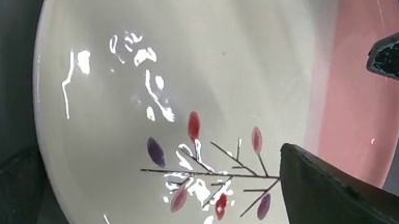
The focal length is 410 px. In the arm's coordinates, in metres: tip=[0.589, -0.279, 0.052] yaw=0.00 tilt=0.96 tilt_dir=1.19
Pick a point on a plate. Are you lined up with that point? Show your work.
Plate: pixel (205, 51)
Spot straight below the gripper: (147, 151)
Offset right in the image: about 0.026 m
Offset up in the image: about 0.041 m
Image right, in the arm's axes = (cos(yaw), sin(yaw)) = (cos(0.00), sin(0.00)) = (1.000, 0.000)
Image up, in the arm's axes = (-sin(yaw), cos(yaw)) = (0.000, 1.000)
Move = offset right * image right + offset up * image up = 0.026 * (1.000, 0.000) + 0.041 * (0.000, 1.000) = (0.026, 0.041) m
Target = tip + move = (0.589, -0.279) + (0.026, 0.041) = (0.615, -0.238) m
Distance to move = sqrt(0.026^2 + 0.041^2) = 0.049 m
Lined up (within 0.02 m)? 0.049 >= 0.02, so no
